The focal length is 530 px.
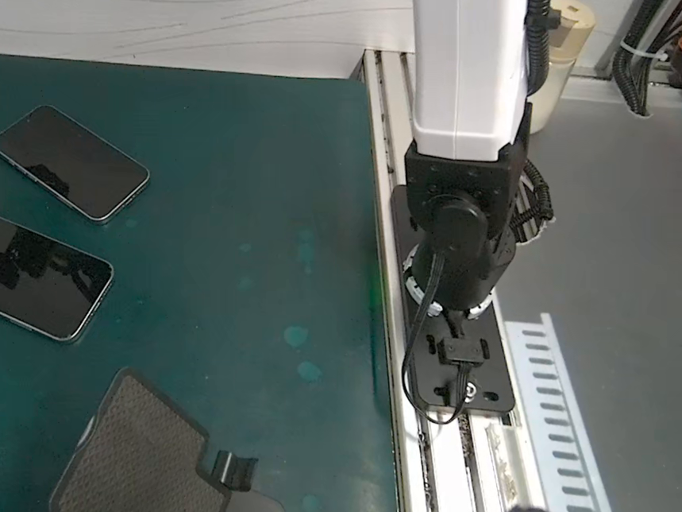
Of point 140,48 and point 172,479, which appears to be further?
point 140,48

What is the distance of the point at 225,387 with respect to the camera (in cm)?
37.4

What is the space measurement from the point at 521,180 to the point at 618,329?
7.28 inches

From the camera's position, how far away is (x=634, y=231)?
531 mm

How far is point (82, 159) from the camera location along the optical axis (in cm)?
45.8

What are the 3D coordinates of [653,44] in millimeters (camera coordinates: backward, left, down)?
(-632, -326, -213)

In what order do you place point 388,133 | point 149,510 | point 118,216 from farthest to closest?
point 388,133, point 118,216, point 149,510

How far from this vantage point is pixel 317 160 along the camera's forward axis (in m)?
0.517

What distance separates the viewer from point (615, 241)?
0.520 meters

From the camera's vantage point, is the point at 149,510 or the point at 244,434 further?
the point at 244,434

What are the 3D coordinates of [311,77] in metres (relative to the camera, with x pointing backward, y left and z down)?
(-0.587, 0.037, -0.185)

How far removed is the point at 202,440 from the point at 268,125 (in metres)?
0.340

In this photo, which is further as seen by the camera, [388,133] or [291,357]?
[388,133]

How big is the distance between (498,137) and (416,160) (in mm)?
47

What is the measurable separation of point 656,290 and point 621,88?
258 mm

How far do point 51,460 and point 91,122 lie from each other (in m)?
0.309

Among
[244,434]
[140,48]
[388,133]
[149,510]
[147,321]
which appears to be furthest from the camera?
[140,48]

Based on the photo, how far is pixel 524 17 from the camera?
10.98 inches

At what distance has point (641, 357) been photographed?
0.453m

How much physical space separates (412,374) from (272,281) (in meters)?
0.125

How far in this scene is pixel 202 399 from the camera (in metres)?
0.365

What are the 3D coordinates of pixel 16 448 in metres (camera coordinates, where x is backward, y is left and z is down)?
(-0.321, 0.213, 0.118)

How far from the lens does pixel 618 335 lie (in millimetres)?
461
